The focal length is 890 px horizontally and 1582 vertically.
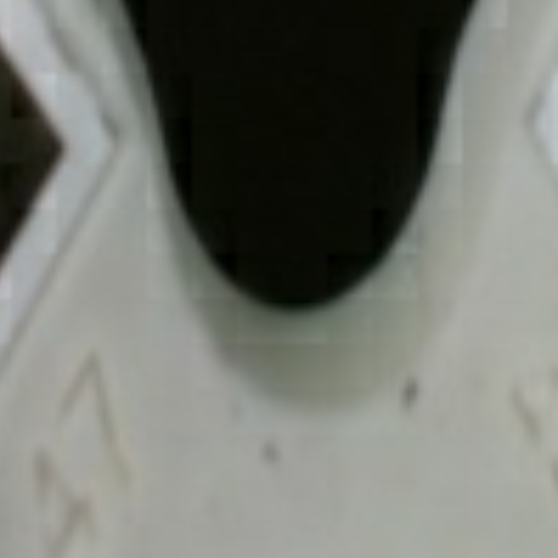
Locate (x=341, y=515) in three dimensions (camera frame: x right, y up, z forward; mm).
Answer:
(5, -10, 69)

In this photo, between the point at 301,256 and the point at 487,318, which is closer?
the point at 487,318

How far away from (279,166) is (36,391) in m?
0.043

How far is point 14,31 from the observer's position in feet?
0.195

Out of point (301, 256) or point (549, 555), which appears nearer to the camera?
point (549, 555)

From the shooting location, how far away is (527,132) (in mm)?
61

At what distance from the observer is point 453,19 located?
0.102 m

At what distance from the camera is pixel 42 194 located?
6.2cm

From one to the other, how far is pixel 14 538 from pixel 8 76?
0.067 ft

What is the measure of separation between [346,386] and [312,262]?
1.44 inches

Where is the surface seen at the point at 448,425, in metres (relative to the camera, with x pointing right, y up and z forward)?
(0.012, -0.006, 0.067)

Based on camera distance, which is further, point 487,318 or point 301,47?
point 301,47

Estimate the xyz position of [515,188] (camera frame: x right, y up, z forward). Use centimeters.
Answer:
(1.6, 0.4, 6.2)

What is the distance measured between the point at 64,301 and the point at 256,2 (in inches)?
1.64

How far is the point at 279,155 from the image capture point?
4.05 inches

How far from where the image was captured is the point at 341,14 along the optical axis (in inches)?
3.95

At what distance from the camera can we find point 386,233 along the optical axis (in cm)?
10.5

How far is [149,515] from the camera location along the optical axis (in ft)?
0.225

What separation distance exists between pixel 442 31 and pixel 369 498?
0.043 metres

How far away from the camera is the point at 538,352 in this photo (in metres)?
0.066
